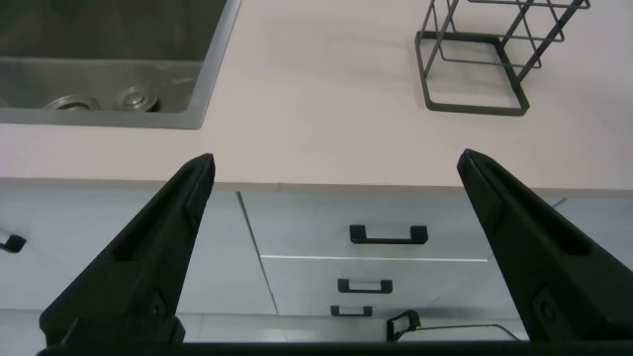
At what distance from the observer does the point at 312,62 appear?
457 mm

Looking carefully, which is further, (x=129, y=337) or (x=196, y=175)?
(x=196, y=175)

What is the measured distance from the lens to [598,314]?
65 mm

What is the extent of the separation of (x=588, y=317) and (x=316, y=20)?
1.830 ft

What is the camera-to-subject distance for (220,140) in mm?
360

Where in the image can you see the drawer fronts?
(386,234)

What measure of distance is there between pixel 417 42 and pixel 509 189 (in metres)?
0.450

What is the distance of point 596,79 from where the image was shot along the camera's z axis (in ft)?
1.482

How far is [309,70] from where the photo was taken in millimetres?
445

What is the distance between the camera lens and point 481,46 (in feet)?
1.632

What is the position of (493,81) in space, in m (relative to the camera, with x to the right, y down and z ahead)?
(0.242, -0.136, 0.438)

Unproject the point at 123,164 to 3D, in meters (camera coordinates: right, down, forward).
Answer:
(-0.201, -0.017, 0.336)

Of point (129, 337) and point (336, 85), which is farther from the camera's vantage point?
point (336, 85)

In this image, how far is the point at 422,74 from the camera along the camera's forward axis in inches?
17.04

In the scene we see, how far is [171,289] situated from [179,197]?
0.089 ft

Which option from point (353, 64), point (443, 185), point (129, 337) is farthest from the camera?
point (353, 64)

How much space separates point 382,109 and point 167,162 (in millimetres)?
254

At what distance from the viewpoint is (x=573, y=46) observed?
50.8 cm
